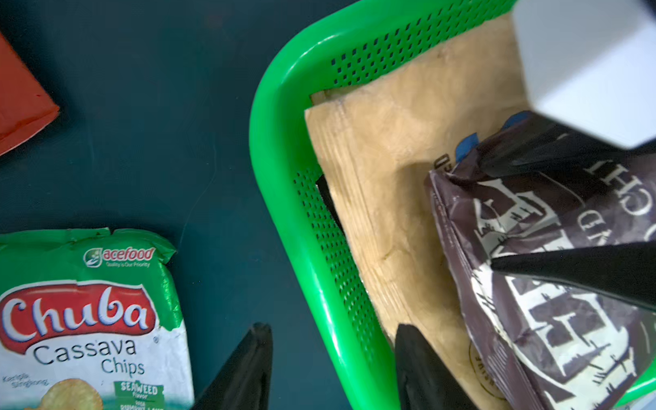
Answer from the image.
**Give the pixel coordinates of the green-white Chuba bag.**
(84, 329)

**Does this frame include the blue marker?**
No.

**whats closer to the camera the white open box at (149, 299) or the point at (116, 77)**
Not found.

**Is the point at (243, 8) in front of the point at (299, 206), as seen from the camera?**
No.

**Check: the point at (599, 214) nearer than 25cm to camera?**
Yes.

